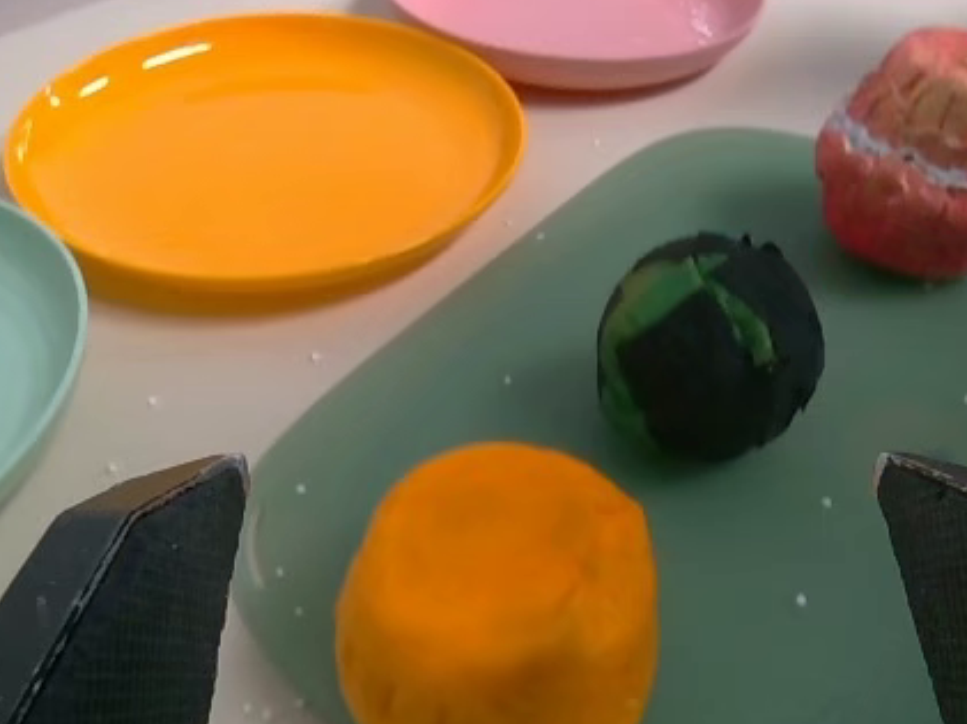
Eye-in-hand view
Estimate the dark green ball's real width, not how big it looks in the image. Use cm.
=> roughly 5.6 cm
